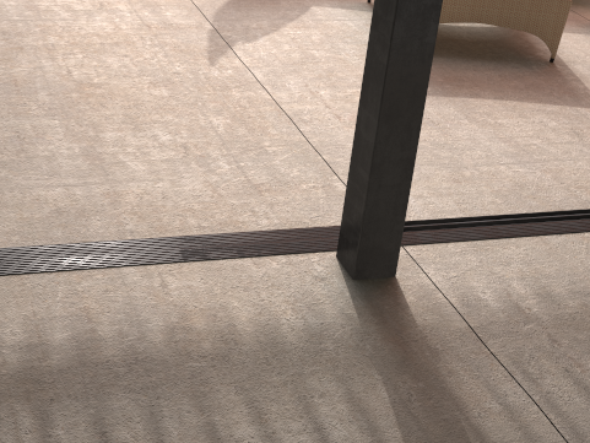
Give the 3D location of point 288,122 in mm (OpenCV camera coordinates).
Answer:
(-21, -350, 3839)

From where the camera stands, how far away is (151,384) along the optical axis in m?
2.43

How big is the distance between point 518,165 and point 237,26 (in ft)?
5.04

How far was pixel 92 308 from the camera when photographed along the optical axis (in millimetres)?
2651

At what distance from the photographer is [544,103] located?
170 inches

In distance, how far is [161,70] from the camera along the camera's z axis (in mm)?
4127

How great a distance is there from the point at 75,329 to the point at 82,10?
242 cm

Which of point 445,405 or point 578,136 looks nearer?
point 445,405

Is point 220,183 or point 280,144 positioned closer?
point 220,183

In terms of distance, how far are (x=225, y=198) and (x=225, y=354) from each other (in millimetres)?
801

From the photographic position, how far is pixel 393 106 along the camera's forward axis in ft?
8.85

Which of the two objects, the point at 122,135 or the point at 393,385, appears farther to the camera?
the point at 122,135

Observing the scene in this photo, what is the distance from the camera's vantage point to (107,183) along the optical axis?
326 centimetres

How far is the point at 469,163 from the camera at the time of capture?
371cm

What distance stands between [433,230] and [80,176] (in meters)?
1.06

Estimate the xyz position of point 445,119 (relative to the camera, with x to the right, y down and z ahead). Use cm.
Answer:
(56, -38, 404)

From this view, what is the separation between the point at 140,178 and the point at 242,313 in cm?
77

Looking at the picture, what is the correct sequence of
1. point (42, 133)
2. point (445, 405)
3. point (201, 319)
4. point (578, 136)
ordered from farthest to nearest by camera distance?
point (578, 136)
point (42, 133)
point (201, 319)
point (445, 405)

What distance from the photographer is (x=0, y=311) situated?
2.59 metres

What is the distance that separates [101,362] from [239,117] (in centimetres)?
153

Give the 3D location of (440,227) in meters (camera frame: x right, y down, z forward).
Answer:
(0.43, 0.01, 3.25)

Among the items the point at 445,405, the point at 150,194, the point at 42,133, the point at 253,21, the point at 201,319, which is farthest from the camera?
the point at 253,21

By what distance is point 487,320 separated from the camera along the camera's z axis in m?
2.83
